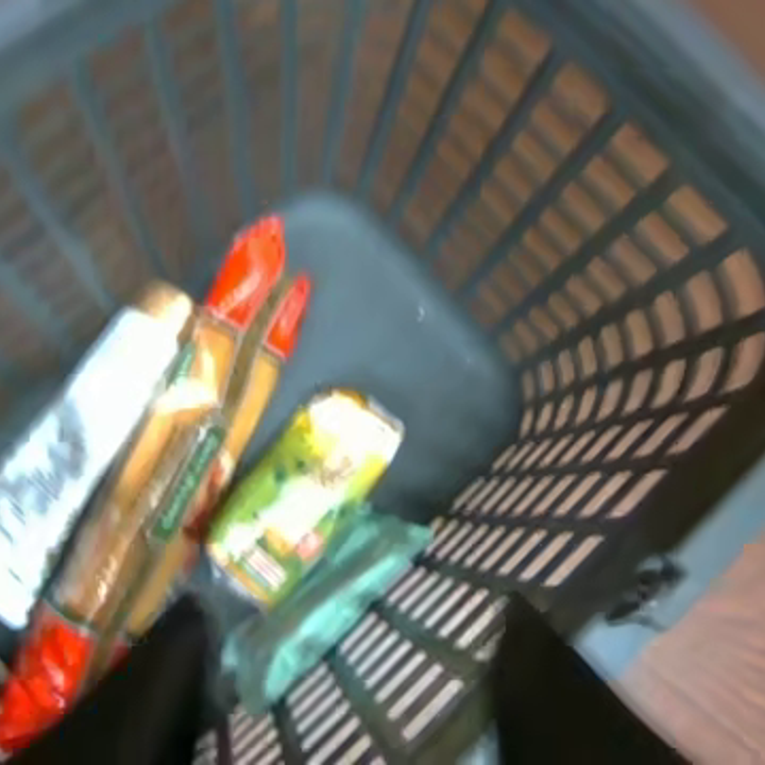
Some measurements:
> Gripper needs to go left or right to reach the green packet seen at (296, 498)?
The answer is left.
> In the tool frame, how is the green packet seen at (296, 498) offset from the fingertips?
You'd move 0.025 m left, 0.167 m down and 0.265 m forward.
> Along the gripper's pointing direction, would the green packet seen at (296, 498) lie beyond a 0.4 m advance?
no
